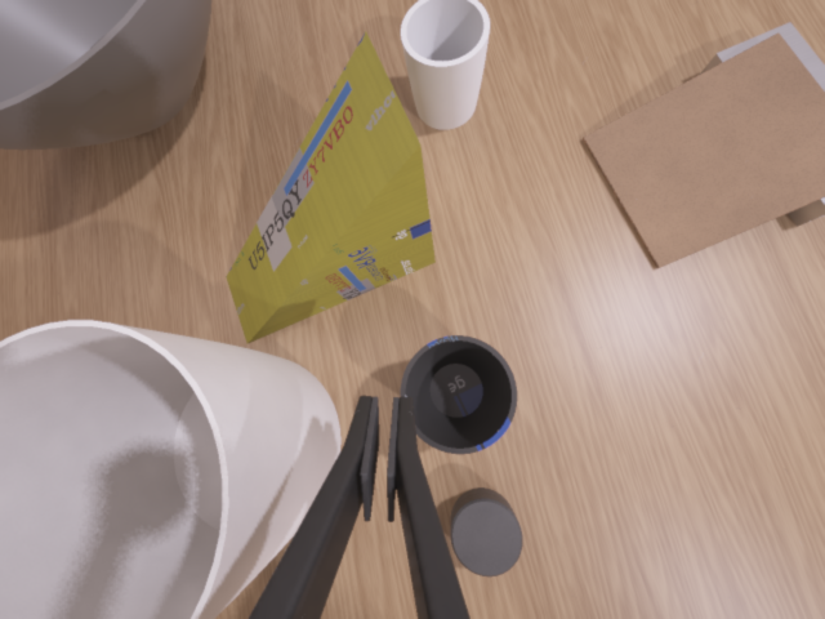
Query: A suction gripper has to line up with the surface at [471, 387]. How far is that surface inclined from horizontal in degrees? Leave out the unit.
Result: 0
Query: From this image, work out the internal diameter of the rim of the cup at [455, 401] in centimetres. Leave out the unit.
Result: 5.0
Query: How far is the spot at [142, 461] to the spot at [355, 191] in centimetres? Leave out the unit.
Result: 20.6
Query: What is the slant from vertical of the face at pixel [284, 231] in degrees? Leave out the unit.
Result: 47
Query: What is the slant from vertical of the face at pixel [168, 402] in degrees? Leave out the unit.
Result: 4
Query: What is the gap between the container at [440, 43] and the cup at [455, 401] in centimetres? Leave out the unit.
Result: 15.4
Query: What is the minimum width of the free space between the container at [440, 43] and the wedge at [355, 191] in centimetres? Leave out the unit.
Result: 5.4
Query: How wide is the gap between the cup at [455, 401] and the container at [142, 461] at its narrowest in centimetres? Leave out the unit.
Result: 4.7
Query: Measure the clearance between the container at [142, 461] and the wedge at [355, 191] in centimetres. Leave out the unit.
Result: 0.9
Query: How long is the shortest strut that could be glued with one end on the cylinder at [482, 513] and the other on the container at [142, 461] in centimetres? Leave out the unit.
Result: 7.3
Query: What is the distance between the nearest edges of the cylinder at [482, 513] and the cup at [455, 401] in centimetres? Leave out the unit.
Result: 3.3
